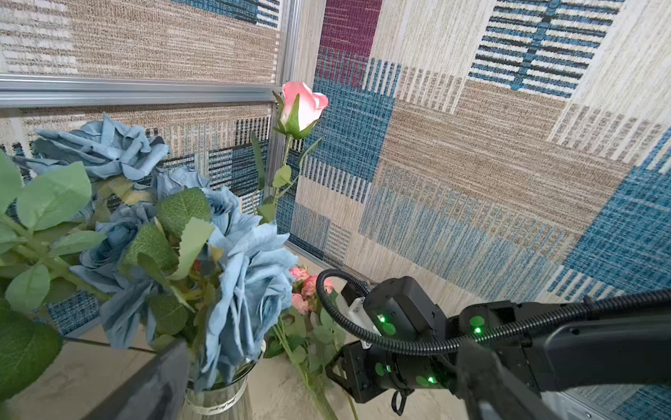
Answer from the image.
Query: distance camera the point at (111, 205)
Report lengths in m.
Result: I'd say 0.204 meters.
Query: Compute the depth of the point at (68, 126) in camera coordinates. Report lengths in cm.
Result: Roughly 35.8 centimeters.
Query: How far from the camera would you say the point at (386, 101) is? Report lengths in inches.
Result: 22.9 inches.
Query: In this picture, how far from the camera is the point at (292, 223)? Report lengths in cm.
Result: 84.5 centimeters.
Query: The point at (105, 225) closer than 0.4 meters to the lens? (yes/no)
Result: yes
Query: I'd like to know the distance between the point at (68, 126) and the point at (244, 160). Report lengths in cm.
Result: 35.9 centimeters or so.
